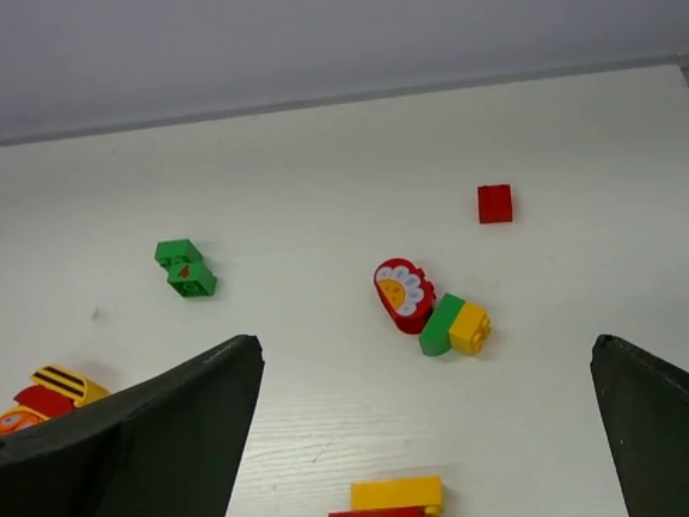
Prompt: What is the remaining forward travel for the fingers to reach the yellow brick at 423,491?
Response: 5.3 cm or so.

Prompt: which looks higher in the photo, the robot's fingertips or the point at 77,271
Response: The point at 77,271 is higher in the photo.

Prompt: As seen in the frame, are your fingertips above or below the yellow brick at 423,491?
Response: In the frame, the fingertips are above the yellow brick at 423,491.

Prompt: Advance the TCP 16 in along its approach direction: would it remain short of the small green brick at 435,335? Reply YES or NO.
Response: NO

